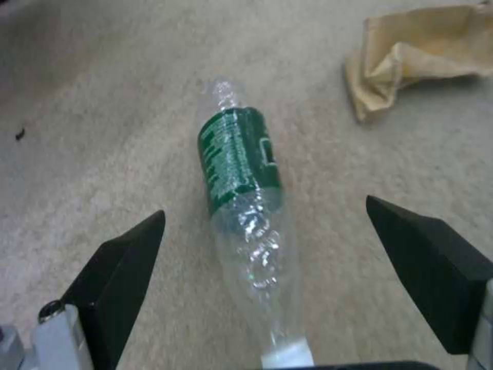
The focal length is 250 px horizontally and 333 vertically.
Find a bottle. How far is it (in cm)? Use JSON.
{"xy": [252, 226], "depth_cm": 16.2}
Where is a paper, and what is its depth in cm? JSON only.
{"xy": [430, 42], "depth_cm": 25.5}
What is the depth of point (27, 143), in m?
0.244
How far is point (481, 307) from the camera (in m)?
0.072
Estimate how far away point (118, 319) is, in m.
0.082
